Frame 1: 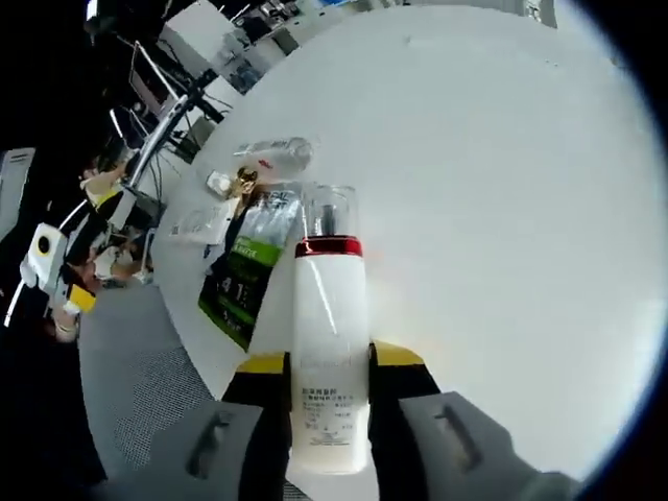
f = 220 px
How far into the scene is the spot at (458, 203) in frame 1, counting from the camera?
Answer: 127 mm.
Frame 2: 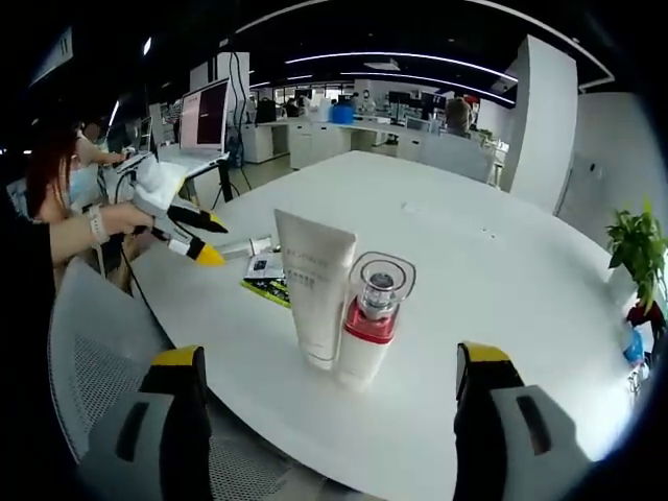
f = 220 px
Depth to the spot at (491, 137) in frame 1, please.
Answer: 127 mm.
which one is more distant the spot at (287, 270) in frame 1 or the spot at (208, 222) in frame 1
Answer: The spot at (208, 222) in frame 1.
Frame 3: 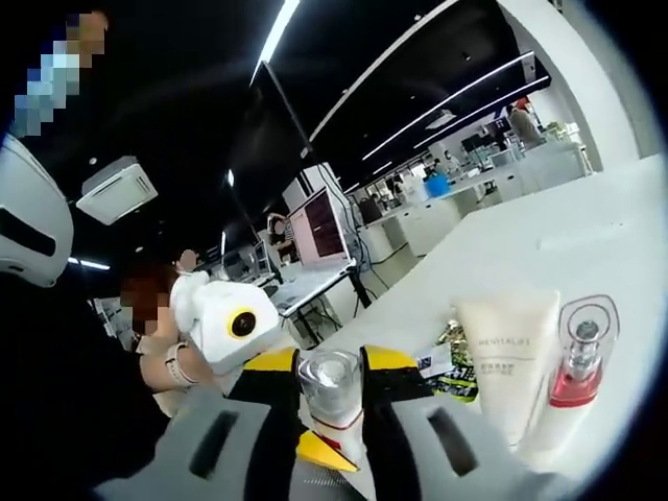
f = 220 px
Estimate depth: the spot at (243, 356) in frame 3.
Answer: 155 mm.
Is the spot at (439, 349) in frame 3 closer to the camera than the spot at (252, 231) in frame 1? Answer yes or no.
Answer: No.
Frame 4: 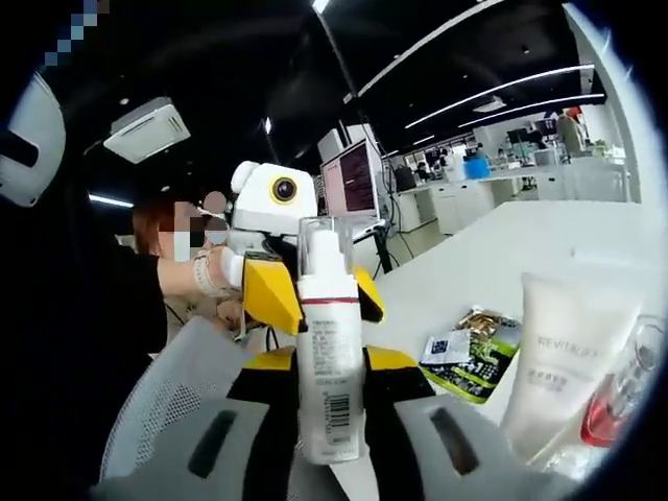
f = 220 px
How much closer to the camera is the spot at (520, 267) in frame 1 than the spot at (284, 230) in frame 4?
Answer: 100 mm.
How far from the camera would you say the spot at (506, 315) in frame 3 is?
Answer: 78 mm.
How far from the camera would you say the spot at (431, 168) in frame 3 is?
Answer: 4808 mm.
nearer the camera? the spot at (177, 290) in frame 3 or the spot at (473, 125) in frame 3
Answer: The spot at (177, 290) in frame 3.
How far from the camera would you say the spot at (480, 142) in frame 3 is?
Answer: 3502 mm.
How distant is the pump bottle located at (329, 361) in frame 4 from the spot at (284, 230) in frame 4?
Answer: 134 mm.
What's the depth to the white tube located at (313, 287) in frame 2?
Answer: 153 mm.
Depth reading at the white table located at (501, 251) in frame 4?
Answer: 433 mm.
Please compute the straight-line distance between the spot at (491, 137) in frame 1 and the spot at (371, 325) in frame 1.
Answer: 174 mm.
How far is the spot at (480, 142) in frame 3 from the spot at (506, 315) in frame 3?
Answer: 5167 mm.
